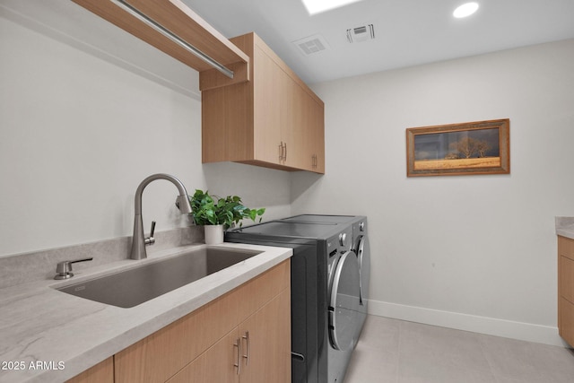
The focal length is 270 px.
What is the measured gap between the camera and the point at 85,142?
115 centimetres

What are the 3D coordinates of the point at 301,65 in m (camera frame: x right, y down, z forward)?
(0.14, -1.22, 2.55)

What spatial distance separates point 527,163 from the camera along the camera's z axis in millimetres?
2242

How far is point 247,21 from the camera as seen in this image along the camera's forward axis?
1864 mm

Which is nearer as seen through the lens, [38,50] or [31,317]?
[31,317]

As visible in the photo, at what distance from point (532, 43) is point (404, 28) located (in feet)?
3.90

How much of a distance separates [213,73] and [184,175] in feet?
2.27

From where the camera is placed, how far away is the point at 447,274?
8.14 ft

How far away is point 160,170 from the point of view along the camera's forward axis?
1494 mm

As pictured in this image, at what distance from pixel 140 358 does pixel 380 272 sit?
2482mm

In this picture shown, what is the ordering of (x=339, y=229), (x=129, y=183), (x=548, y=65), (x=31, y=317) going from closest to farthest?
1. (x=31, y=317)
2. (x=129, y=183)
3. (x=339, y=229)
4. (x=548, y=65)

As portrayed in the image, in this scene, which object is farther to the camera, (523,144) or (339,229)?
(523,144)

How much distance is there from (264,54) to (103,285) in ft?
5.09

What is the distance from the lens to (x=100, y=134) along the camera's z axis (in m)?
1.20

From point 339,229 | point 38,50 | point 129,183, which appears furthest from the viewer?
point 339,229

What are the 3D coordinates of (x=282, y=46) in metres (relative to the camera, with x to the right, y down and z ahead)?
(-0.03, -1.20, 2.19)

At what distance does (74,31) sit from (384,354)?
2.69 m

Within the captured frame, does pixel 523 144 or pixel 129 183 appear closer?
pixel 129 183

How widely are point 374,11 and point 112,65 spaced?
162 cm

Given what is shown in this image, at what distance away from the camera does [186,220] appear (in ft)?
5.47

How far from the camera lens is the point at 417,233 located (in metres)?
2.58

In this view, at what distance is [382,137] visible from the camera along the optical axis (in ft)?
8.89

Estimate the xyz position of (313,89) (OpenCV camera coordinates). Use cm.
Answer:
(30, -117, 303)
